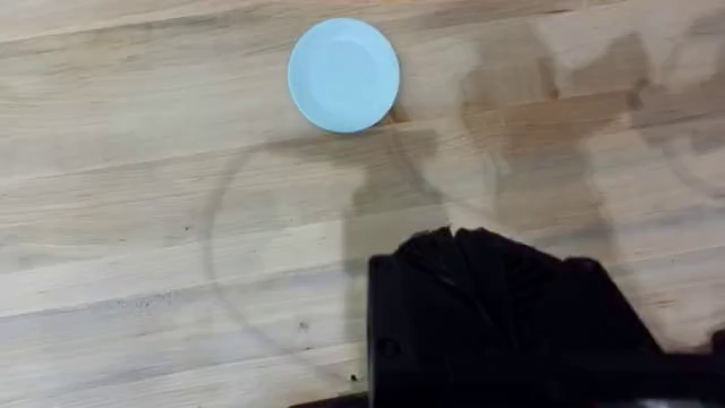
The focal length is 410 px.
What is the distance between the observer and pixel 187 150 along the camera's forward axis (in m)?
0.430

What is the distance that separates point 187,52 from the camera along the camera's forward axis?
421 mm

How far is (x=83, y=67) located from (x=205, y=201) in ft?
0.590

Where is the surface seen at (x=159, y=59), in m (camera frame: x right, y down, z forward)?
(-0.204, -0.152, 0.421)

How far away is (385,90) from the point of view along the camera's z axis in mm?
427

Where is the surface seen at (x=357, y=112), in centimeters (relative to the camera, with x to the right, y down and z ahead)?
(-0.2, -9.9, 42.8)

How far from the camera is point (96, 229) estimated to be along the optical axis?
1.417 ft

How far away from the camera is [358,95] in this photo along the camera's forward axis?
16.84 inches

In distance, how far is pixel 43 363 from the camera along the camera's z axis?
0.441 metres

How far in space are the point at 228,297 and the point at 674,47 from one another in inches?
21.77

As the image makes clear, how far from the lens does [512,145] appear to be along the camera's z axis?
447 millimetres

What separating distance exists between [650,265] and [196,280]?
505 mm

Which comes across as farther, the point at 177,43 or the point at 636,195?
the point at 636,195

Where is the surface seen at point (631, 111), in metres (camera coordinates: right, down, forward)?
(0.297, -0.105, 0.450)

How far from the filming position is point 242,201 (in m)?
0.437

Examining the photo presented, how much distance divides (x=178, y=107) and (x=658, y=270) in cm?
55.6

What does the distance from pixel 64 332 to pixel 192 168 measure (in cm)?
22.3

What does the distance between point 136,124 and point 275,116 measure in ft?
0.468

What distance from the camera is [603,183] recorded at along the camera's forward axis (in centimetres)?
45.5

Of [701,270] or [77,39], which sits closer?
[77,39]
